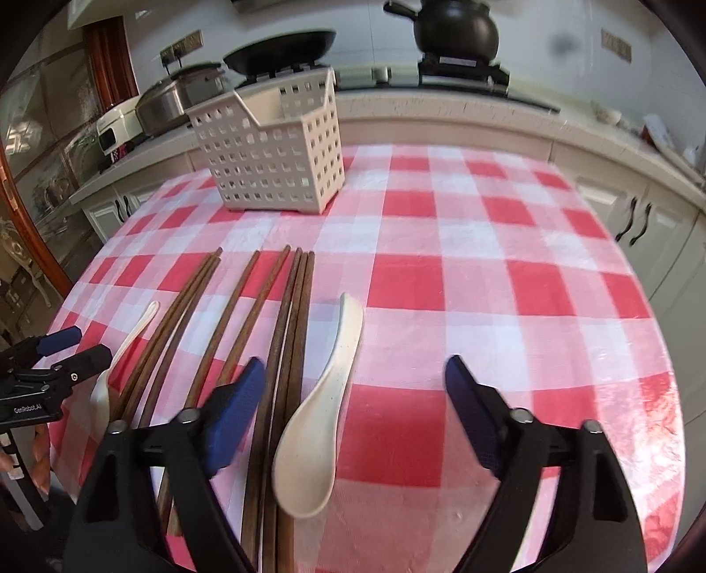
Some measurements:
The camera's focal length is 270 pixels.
Question: Which is nearer to the camera, would you say: the holder at [274, 154] or the cream spoon at [321, 418]?
Answer: cream spoon

Question: How far do you reckon the holder at [274, 154] is from the chopsticks at [287, 352] (meters)? A rough figure will do. Leave out the unit.
Answer: 0.19

Question: From where this photo was taken, how far away is the point at [326, 117] (meters)? A rough figure will do. Leave out the unit.
Answer: 0.24

